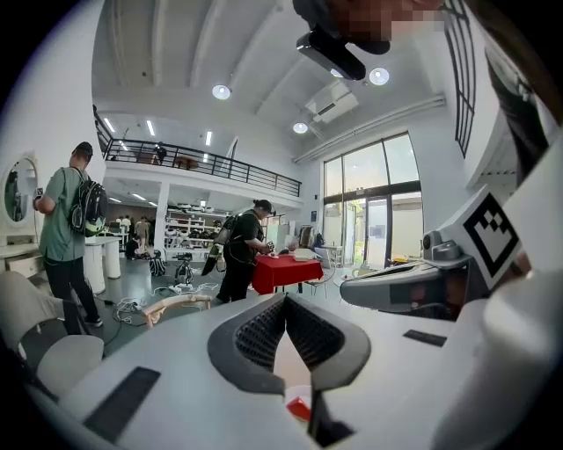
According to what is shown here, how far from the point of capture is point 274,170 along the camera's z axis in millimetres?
5648

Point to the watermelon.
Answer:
(299,408)

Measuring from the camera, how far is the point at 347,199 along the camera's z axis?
4.602m

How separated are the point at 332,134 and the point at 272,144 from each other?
8.857 ft

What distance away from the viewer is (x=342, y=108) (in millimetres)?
3360

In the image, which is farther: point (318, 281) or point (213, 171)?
point (213, 171)

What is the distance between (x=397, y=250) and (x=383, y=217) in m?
1.110

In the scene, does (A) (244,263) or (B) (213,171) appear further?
(B) (213,171)

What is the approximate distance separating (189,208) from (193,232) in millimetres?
782

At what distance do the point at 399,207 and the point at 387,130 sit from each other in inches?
103.35

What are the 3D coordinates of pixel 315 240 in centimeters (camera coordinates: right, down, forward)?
(114.5, 46.0, 501.7)

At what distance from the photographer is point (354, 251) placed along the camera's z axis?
443.2 centimetres

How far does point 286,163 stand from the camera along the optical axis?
5.989m

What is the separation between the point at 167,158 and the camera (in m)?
3.402

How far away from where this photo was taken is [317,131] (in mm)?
4556

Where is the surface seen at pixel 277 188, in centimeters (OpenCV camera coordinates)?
(-33.9, -174.5, 569.9)

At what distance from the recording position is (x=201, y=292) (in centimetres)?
190.5

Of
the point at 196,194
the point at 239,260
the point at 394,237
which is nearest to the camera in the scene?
the point at 239,260
